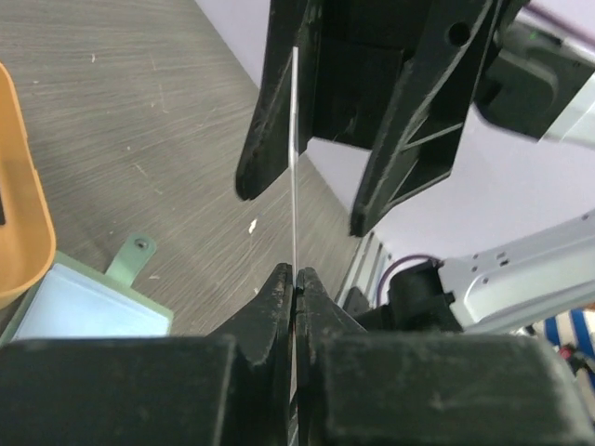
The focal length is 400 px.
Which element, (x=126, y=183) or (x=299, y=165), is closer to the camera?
(x=126, y=183)

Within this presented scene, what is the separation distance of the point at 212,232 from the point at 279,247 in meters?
0.110

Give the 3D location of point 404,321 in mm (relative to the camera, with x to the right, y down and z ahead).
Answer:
(117, 108, 438)

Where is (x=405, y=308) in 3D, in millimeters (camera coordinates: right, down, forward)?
(120, 95, 442)

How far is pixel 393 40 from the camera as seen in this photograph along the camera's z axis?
0.573 ft

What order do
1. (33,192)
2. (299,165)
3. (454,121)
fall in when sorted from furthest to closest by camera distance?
(299,165)
(33,192)
(454,121)

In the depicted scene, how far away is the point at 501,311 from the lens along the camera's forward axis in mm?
412

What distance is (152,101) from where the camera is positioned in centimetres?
45.6

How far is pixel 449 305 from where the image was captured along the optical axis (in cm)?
41.8

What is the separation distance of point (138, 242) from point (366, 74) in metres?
0.218

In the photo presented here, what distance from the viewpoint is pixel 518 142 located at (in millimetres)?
641

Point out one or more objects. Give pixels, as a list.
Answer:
- credit card (293, 158)

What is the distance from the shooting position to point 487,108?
252 mm

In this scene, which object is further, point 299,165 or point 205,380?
point 299,165

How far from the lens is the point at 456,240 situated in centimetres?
74.7

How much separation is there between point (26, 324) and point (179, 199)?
7.82 inches

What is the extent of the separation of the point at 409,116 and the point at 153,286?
0.266 meters

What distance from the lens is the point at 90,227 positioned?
12.39 inches
